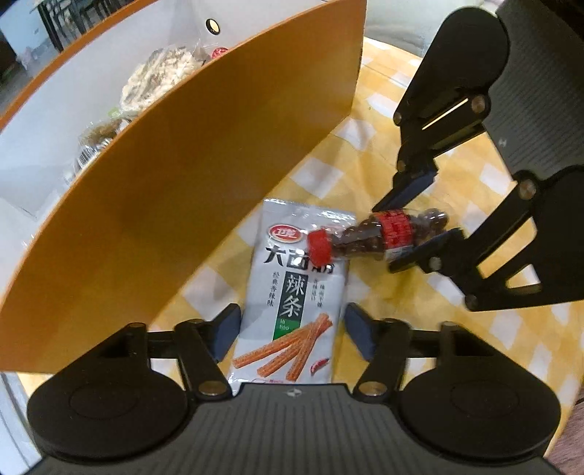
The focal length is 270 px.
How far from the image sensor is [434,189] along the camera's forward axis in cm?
18.5

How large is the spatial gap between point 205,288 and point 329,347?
0.085m

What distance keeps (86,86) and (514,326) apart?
0.427m

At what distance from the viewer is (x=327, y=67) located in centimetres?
14.7

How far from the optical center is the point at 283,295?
0.512 ft

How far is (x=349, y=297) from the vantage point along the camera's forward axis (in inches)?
6.42

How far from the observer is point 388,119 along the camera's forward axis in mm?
210

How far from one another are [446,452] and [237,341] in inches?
5.23

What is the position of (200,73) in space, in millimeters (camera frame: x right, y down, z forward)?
(-36, -65, 86)

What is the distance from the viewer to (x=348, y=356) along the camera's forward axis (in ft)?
0.495

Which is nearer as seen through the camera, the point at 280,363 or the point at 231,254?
the point at 280,363

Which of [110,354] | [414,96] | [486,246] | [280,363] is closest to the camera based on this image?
[110,354]

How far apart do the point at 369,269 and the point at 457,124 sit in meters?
0.102

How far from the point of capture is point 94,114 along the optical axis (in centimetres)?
20.6

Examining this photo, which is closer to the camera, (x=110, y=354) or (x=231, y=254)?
(x=110, y=354)

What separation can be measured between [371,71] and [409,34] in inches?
10.43

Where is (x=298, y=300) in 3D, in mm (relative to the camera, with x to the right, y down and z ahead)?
(2, 32, 155)

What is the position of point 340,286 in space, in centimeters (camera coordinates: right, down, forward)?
(2.7, 2.5, 15.9)

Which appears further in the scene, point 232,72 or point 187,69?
point 187,69

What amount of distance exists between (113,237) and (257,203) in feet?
0.351

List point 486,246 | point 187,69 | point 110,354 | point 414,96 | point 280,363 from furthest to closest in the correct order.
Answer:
point 187,69
point 280,363
point 414,96
point 486,246
point 110,354

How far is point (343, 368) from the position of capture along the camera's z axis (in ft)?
0.487

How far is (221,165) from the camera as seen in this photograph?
0.133 metres
